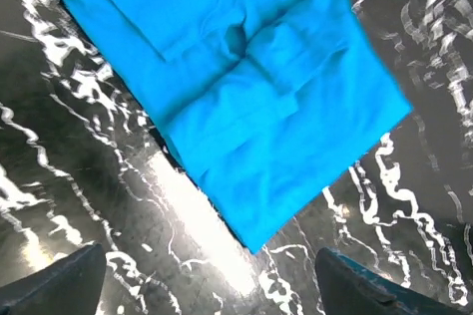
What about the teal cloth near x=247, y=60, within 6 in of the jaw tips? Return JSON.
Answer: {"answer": false}
